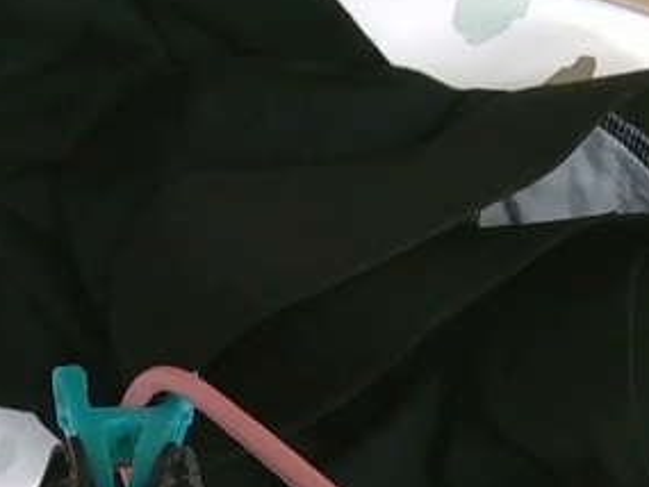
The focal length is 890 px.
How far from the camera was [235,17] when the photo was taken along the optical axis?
0.700ft

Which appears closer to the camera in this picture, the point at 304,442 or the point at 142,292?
the point at 142,292

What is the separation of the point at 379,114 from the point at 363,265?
49mm

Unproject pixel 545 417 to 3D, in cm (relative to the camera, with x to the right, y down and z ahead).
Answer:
(4.8, 3.9, 20.4)

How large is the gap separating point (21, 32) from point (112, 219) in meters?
0.046

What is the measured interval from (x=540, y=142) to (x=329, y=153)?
4.8 centimetres

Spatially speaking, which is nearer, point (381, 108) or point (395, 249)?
point (395, 249)

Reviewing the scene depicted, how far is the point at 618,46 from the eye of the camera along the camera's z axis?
10.83 inches

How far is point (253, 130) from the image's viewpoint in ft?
0.694

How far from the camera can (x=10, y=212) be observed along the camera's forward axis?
0.194 m

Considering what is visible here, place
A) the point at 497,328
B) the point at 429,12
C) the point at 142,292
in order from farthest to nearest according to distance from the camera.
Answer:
the point at 429,12, the point at 497,328, the point at 142,292

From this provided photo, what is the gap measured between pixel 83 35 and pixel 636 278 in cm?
13.2

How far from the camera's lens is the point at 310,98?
21.7 cm

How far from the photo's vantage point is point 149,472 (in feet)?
0.418

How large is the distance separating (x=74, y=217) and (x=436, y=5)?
115mm

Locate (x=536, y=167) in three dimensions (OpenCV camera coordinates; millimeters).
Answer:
(44, -16, 198)

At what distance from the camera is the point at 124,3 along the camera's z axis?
20.3cm

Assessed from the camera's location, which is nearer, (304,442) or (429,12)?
(304,442)

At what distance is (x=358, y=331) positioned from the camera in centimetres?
19.2

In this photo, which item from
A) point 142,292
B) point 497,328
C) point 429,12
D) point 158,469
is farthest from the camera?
point 429,12

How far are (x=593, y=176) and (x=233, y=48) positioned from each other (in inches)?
4.23

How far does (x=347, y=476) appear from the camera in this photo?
0.214 meters

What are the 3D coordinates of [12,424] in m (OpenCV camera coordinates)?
(-0.074, 0.043, 0.202)
